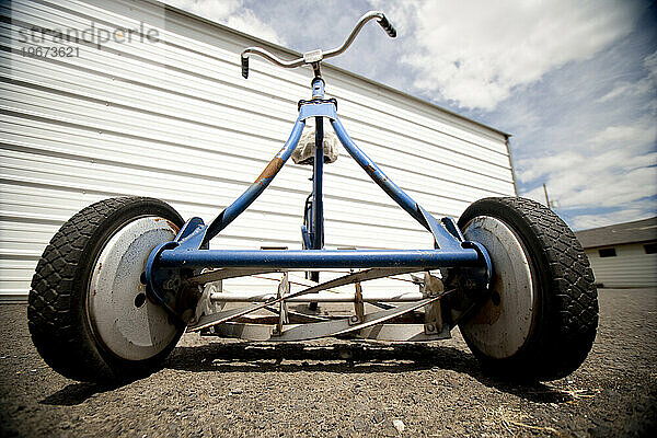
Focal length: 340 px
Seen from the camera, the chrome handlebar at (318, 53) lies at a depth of 1.102m.
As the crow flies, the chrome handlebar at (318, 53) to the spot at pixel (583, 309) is 0.991m.
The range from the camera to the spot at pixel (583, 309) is 0.556m.
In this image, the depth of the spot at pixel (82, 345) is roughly 0.564m.
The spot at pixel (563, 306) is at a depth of 0.554m.
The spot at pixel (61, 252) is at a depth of 0.588m.
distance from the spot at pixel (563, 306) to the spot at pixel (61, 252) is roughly 0.855m
